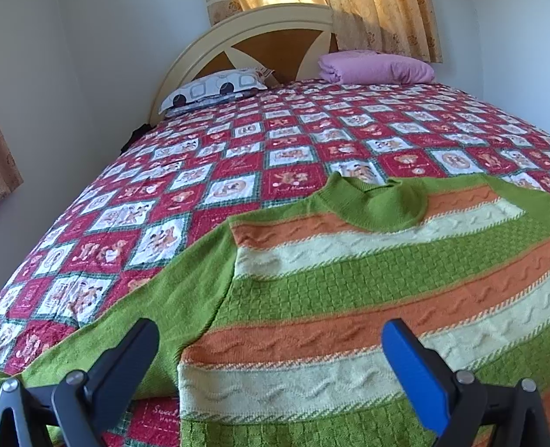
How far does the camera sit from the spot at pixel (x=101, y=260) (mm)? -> 305
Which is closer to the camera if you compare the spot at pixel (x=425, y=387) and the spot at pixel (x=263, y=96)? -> spot at pixel (x=425, y=387)
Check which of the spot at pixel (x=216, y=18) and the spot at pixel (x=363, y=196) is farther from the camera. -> spot at pixel (x=216, y=18)
